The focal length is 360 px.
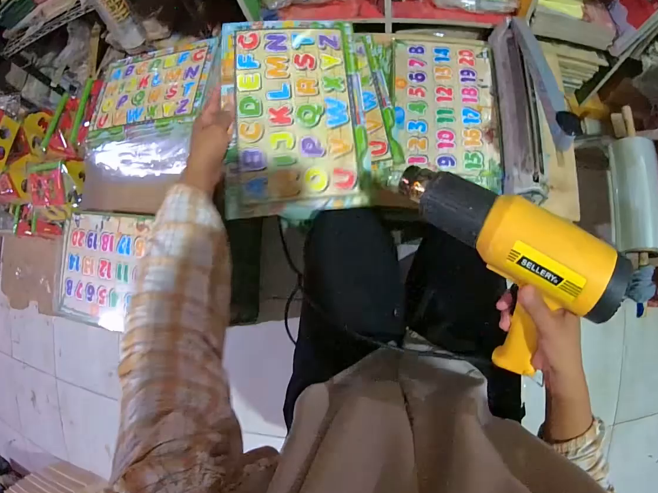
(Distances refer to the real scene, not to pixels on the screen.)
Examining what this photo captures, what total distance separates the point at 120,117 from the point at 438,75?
0.670 meters

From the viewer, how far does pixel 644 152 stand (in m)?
0.596

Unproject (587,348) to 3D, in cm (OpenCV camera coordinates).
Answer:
(76.3, 31.1, 84.3)

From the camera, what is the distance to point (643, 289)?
1.968ft

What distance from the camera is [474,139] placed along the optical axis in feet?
1.986

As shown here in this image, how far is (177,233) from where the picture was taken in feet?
1.246

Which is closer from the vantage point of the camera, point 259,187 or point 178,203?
point 178,203

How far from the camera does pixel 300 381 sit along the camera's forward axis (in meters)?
0.540

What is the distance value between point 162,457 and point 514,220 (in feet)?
1.084

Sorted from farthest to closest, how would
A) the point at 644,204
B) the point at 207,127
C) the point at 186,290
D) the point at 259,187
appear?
the point at 644,204
the point at 259,187
the point at 207,127
the point at 186,290

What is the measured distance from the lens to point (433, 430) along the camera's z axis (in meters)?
0.317

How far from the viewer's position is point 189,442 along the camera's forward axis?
0.228m

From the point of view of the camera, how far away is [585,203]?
1510 mm

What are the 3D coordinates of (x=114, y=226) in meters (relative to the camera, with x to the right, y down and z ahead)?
(-0.414, -0.037, 0.605)

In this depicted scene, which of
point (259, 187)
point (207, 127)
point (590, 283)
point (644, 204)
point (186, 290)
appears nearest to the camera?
point (590, 283)

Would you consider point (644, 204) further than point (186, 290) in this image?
Yes

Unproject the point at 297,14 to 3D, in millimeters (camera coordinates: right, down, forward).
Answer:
(-80, -518, 687)

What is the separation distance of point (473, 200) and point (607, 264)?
0.443 feet

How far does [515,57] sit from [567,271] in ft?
1.668

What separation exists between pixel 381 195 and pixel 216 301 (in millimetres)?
276

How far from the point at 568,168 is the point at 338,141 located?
465 millimetres

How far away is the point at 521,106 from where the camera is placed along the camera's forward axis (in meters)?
0.544
